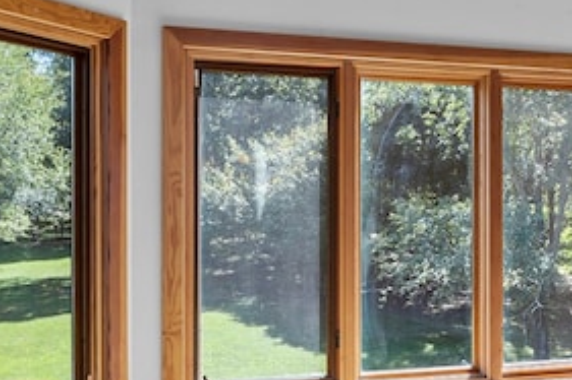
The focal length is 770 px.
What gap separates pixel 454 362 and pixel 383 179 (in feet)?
3.09

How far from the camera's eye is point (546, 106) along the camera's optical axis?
362 cm

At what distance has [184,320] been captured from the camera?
3.26 meters

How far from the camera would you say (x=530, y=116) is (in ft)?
11.8

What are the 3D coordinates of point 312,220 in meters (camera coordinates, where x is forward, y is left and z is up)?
(3.46, -0.12, -0.14)

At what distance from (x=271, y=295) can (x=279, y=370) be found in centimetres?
34

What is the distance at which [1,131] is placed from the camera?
115 inches

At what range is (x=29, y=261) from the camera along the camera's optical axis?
3002 mm

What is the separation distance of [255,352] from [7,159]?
50.3 inches

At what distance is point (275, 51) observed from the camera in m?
3.29

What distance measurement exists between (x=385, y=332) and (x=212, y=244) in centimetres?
89

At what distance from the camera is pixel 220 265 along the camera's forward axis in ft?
11.1

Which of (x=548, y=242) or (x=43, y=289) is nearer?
(x=43, y=289)

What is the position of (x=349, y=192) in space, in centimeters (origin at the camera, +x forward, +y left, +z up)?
(341, -28, -1)

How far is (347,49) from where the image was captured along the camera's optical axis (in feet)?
11.0

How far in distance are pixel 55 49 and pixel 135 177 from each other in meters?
0.56

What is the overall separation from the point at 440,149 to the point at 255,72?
923 millimetres

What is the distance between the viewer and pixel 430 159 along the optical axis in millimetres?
3543

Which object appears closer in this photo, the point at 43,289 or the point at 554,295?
the point at 43,289

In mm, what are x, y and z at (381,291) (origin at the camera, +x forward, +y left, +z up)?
(3516, -443, -469)
